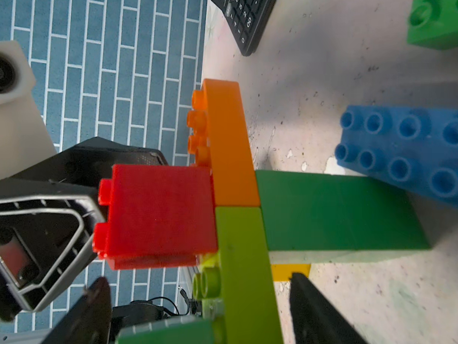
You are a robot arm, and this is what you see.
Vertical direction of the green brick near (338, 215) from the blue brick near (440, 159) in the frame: down
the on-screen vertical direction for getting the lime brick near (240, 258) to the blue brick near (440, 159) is up
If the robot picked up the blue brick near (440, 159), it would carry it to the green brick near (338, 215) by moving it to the left in the frame.
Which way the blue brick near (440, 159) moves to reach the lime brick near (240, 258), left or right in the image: left.
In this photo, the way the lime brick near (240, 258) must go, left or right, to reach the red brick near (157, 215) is left.
